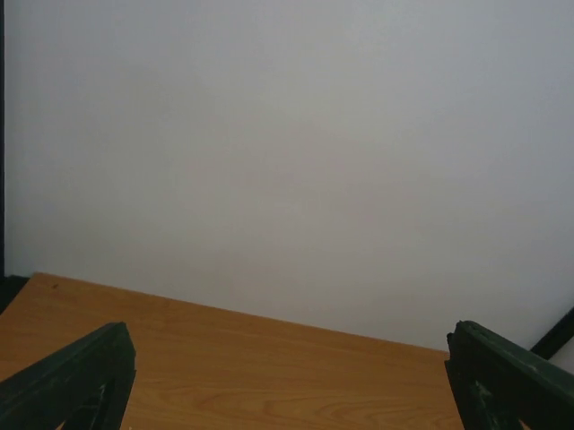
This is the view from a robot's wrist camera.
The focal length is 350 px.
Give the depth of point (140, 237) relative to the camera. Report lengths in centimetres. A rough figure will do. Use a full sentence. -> Point (140, 237) has a depth from the camera of 61 centimetres.
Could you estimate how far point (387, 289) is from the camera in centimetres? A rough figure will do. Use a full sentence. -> The z-distance from the camera to point (387, 289) is 74 centimetres.
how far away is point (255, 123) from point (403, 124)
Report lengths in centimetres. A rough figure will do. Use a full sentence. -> A string stretched from point (403, 124) to point (255, 123) would measure 24 centimetres.
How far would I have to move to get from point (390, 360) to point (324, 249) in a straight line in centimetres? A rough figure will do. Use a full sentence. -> The actual distance between point (390, 360) and point (324, 249) is close to 31 centimetres.
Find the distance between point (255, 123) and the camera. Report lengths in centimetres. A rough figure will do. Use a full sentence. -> Point (255, 123) has a depth from the camera of 54 centimetres.
